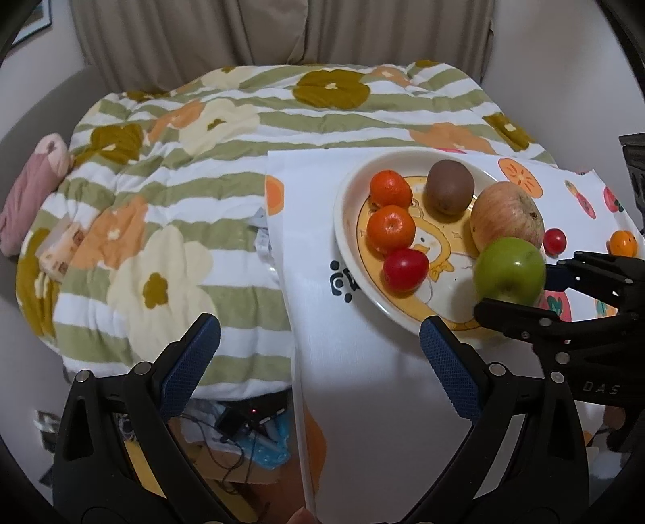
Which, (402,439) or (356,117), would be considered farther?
(356,117)

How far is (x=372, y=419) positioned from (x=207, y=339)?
0.114m

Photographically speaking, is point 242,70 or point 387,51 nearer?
point 242,70

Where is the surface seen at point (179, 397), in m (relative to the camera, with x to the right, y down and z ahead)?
(-0.049, 0.053, 0.065)

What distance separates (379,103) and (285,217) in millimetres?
652

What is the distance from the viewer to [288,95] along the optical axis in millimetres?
716

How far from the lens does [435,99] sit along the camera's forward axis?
26.44 inches

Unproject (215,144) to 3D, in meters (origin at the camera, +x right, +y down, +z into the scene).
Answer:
(-0.287, -0.282, 0.596)

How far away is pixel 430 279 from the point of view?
180mm

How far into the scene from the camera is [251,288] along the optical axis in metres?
0.413

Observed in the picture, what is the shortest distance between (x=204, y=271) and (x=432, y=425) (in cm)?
41.9

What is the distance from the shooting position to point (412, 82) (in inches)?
34.76

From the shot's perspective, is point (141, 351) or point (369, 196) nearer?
point (369, 196)

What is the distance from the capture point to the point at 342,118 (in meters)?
0.648

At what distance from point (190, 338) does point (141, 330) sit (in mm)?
407

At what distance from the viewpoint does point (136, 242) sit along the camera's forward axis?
43.3cm

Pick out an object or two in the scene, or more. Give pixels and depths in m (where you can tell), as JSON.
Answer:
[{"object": "plate", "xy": [343, 210], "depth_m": 0.182}, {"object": "green apple", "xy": [510, 269], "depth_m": 0.108}, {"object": "red cherry tomato", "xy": [405, 269], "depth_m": 0.157}, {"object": "kiwi", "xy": [450, 186], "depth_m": 0.193}, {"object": "large reddish apple", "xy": [506, 215], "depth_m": 0.143}, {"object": "small orange fruit", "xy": [622, 242]}]

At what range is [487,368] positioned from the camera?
6.4 cm
